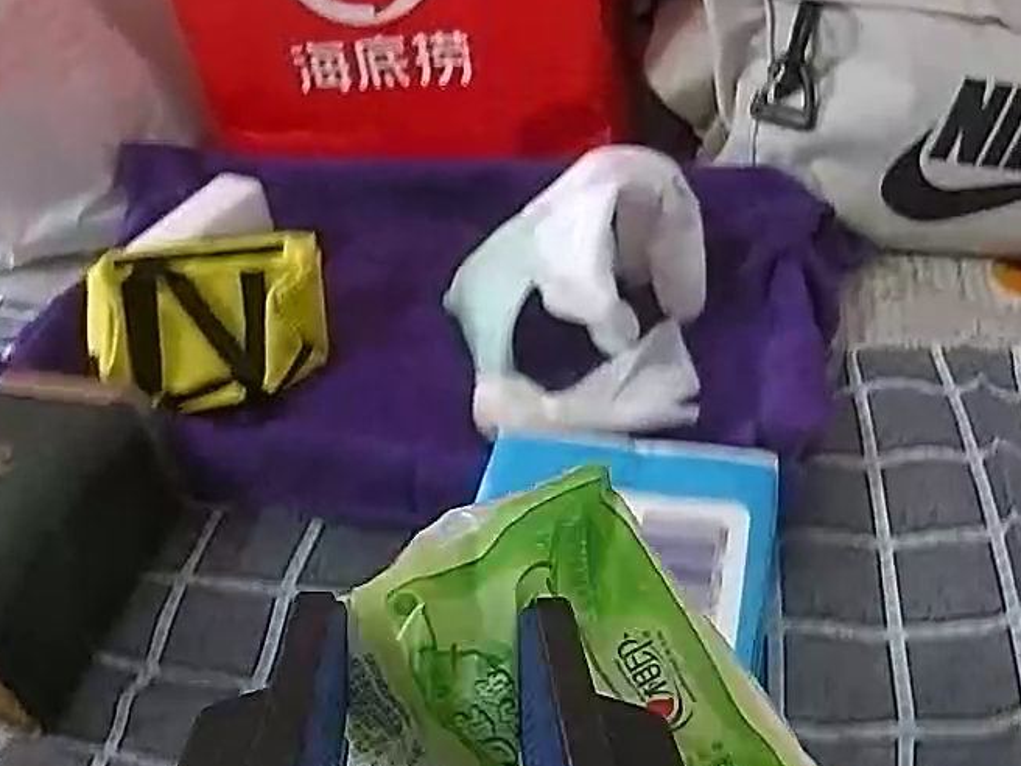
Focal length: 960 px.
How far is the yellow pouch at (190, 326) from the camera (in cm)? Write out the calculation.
Real size: about 10.5 cm
Endpoints: (87, 338), (324, 312)
Size in the image = sqrt((324 - 87)^2 + (338 - 312)^2) = 238 px
Depth = focal length * real size / size in the image = 960 * 10.5 / 238 = 42.4 cm
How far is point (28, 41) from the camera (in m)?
0.461
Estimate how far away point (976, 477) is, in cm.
32.5
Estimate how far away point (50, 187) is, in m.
0.507
